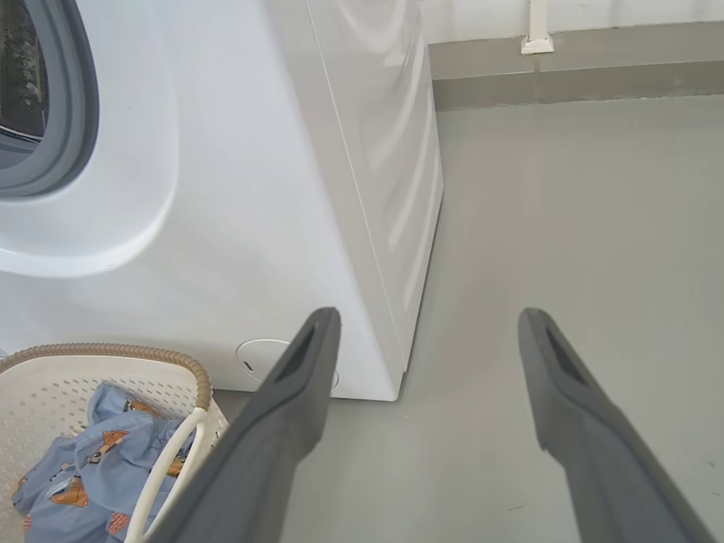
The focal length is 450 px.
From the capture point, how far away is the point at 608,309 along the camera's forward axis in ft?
1.76

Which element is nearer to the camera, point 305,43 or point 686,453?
point 305,43

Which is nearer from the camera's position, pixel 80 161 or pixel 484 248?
pixel 80 161

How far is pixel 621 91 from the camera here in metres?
0.85

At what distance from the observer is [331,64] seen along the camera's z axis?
0.30 metres

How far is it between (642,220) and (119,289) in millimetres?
672

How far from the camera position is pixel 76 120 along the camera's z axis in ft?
1.08

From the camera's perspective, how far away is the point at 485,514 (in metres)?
0.42

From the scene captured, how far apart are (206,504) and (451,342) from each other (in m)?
0.52

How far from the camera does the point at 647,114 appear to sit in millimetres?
810

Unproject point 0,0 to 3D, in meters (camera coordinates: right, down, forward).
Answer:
(-0.472, -0.353, 0.602)

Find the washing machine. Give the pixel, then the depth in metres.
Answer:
[242, 195], 0.321 metres

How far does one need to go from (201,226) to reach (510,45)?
0.93 m

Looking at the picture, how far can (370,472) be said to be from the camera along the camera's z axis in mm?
474

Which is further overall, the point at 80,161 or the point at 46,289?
the point at 46,289

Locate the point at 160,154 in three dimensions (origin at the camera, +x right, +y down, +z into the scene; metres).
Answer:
(-0.140, -0.082, 0.330)

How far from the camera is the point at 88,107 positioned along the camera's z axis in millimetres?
322

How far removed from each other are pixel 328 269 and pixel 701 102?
884 millimetres
